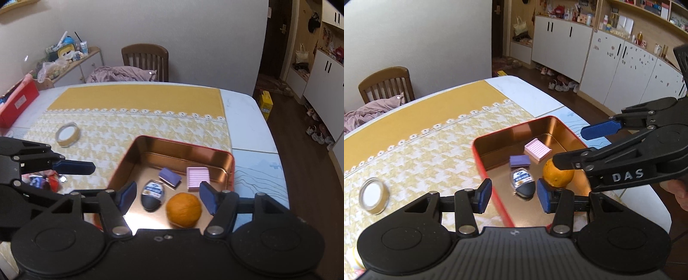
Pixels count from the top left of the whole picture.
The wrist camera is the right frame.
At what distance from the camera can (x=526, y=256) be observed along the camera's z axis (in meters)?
0.044

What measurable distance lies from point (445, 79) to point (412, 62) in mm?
316

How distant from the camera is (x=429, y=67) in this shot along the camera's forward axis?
95.3 centimetres

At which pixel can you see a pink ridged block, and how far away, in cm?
(537, 149), 32.7 cm

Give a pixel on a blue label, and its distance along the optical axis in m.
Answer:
[522, 183], 0.259 m

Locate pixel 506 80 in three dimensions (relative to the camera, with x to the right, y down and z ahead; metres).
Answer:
(-0.032, -0.237, 0.573)

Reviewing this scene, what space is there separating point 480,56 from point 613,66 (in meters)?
1.419

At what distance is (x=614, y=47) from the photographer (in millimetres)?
1275

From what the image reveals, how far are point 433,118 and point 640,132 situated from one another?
0.439 meters

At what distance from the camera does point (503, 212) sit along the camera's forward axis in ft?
0.617

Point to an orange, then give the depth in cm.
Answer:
(558, 176), 24.2 cm

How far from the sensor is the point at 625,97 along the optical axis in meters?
1.457

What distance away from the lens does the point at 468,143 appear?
0.345 m

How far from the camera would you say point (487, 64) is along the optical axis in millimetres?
1246

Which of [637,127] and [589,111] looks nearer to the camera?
[637,127]

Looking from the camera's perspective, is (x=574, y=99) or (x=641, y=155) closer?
(x=641, y=155)

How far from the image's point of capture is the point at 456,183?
27.7cm

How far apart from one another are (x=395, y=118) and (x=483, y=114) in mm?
282

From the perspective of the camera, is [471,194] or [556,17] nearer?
[471,194]

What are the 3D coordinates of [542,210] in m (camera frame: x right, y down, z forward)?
(0.046, 0.111, 0.250)

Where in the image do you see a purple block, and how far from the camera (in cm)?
(519, 161), 29.3 cm
